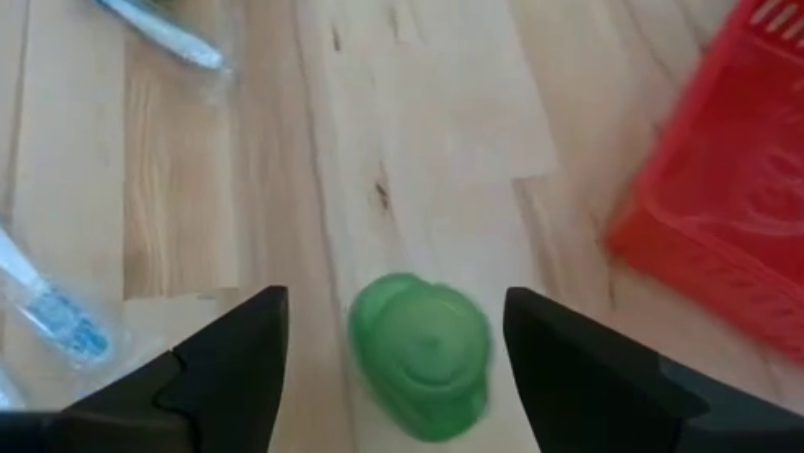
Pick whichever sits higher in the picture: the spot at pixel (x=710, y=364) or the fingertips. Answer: The fingertips.
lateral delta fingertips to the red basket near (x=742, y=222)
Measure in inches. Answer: Right by 5.5 inches.
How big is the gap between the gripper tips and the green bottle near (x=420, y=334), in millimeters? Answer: About 16 millimeters.
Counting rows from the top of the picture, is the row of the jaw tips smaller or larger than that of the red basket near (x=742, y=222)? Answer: Larger.
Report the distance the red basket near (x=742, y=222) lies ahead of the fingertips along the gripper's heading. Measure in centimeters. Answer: About 9.2 centimeters.
